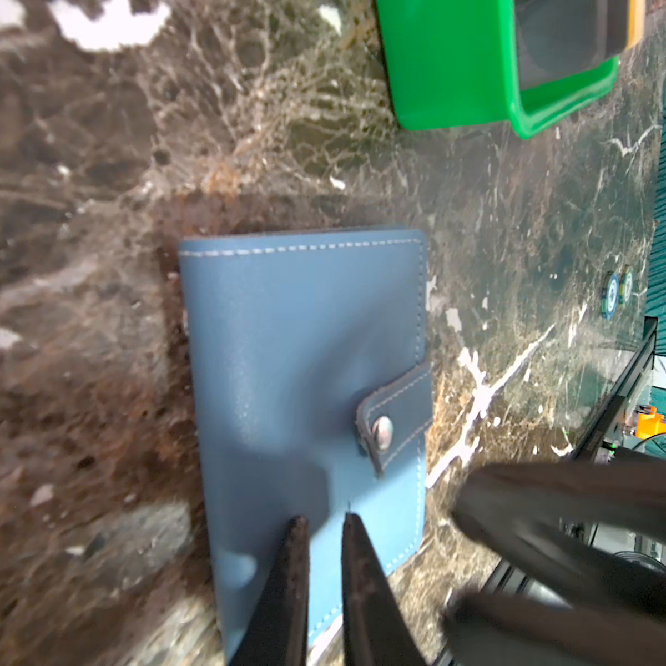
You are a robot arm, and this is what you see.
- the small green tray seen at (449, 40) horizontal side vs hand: right
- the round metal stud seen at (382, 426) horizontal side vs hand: right
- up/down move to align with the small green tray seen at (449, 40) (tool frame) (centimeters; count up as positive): 10.5
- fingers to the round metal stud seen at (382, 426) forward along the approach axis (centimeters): 1.9
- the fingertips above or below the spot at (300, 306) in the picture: below
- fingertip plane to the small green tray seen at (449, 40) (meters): 0.053
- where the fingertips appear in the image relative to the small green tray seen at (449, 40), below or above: below
